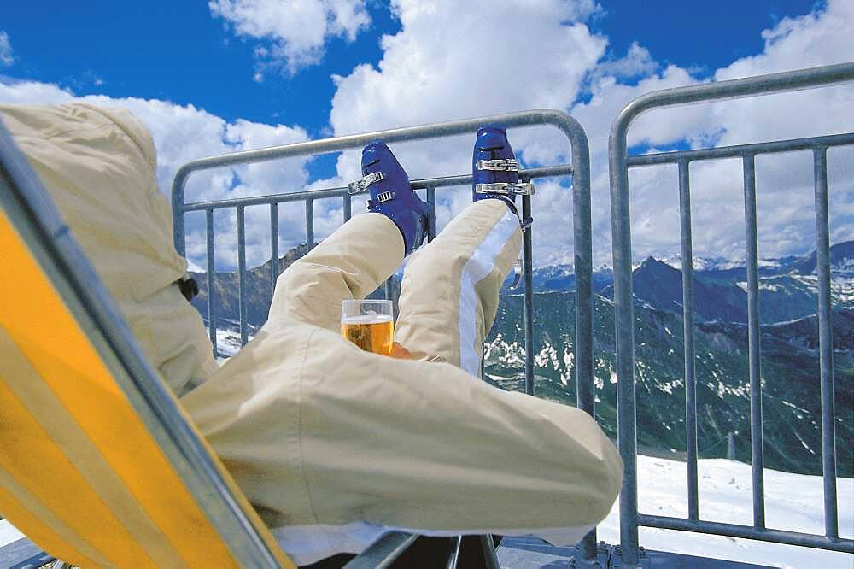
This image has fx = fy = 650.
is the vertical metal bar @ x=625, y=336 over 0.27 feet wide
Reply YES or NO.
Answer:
NO
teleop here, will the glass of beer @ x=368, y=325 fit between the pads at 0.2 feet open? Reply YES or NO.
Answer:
NO
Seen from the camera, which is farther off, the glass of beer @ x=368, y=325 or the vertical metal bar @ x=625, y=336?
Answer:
The vertical metal bar
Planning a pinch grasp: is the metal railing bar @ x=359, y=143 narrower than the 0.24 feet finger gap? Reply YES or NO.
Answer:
YES
